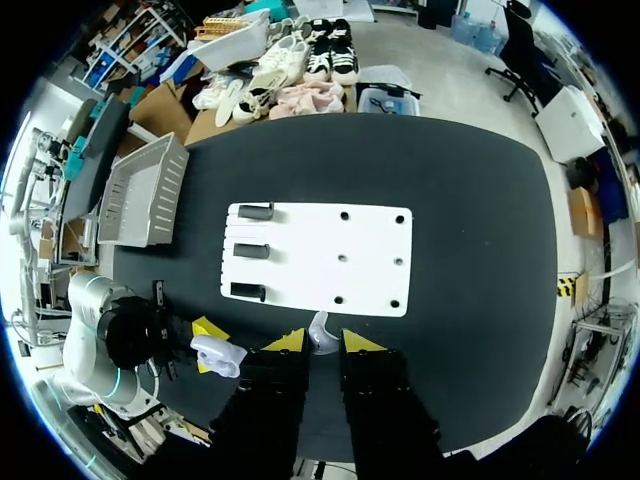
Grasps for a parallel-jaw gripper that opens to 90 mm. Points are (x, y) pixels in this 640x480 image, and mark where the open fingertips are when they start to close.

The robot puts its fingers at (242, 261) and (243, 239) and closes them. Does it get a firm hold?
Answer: Yes

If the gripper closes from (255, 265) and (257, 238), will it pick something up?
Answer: Yes

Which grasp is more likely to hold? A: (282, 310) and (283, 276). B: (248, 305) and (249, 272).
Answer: B

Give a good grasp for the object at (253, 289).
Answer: [[252, 302], [253, 276]]

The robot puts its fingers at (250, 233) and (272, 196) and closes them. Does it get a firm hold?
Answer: Yes

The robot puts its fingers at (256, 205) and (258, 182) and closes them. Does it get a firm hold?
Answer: No

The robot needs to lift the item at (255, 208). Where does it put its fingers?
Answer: [[259, 227], [261, 201]]

